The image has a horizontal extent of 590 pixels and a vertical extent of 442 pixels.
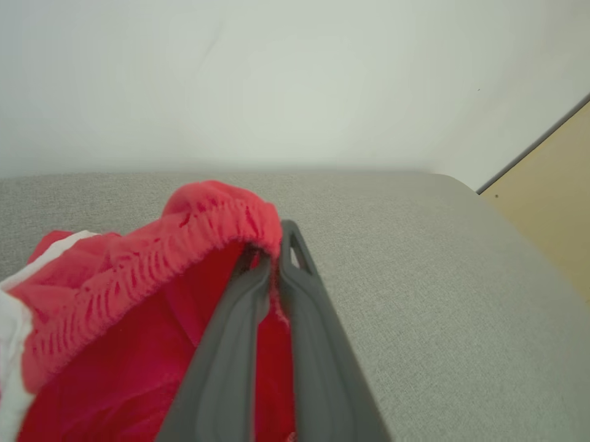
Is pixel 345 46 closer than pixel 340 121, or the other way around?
pixel 345 46

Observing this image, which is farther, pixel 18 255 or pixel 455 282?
pixel 455 282

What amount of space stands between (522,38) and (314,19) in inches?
13.12

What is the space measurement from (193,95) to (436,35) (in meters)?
0.30

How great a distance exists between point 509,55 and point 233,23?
41.6cm

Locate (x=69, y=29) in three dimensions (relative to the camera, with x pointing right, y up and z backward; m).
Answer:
(-0.181, 0.156, -0.218)

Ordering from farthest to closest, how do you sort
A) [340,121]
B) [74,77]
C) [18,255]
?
[340,121], [74,77], [18,255]

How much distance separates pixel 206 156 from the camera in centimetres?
36.0

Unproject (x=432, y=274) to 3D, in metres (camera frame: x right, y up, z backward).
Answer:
(0.151, -0.059, -0.355)

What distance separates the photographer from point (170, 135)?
328 mm

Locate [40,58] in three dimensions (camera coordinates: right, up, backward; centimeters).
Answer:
(-21.1, 13.6, -22.2)

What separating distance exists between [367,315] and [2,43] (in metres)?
0.36

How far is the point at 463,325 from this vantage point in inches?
12.68

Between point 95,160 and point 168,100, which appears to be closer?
point 95,160

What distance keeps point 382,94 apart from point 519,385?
365 mm

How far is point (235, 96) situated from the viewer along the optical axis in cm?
33.6

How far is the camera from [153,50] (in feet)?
0.86

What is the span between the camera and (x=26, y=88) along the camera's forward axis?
229mm

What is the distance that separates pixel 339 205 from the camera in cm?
35.1

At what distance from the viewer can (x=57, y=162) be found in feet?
0.72

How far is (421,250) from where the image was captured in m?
0.38

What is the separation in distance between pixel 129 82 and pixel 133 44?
0.04 meters

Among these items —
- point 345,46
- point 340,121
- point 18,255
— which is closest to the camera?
point 18,255
